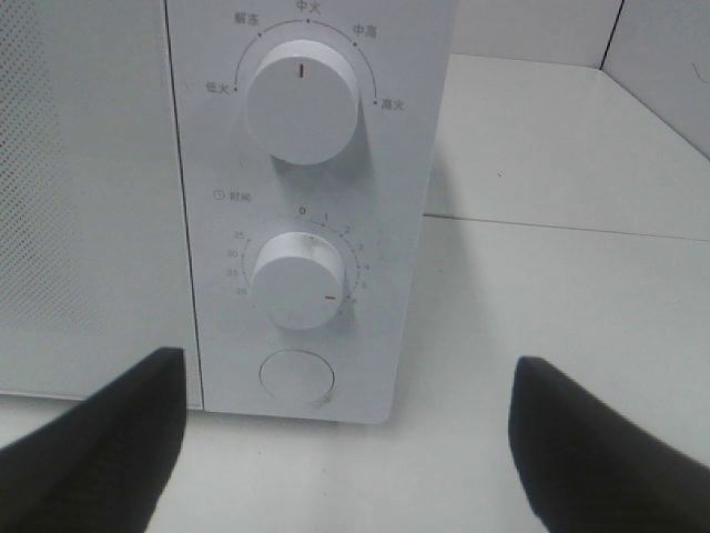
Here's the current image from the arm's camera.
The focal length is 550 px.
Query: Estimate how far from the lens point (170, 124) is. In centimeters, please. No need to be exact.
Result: That's 20 cm.
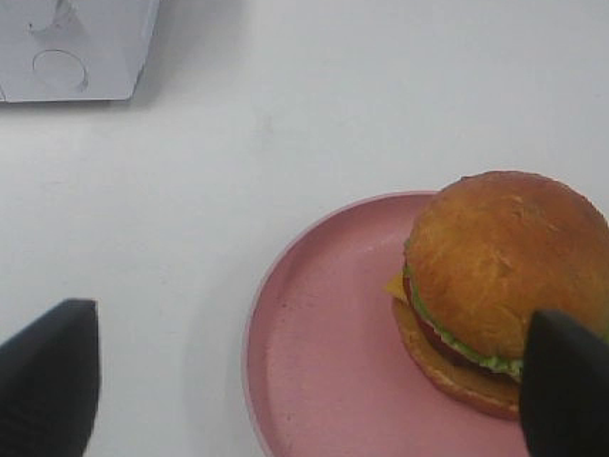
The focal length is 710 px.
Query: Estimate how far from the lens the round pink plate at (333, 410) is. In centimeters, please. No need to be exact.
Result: That's 38 cm.
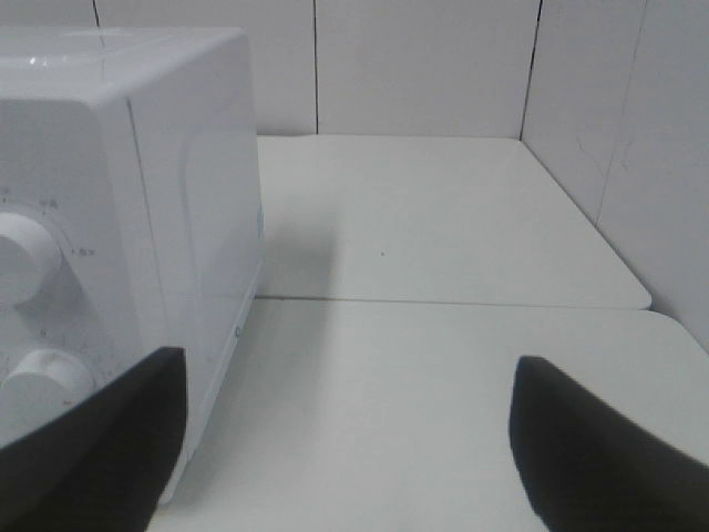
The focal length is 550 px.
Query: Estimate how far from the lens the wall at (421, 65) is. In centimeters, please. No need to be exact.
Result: That's 92 cm.
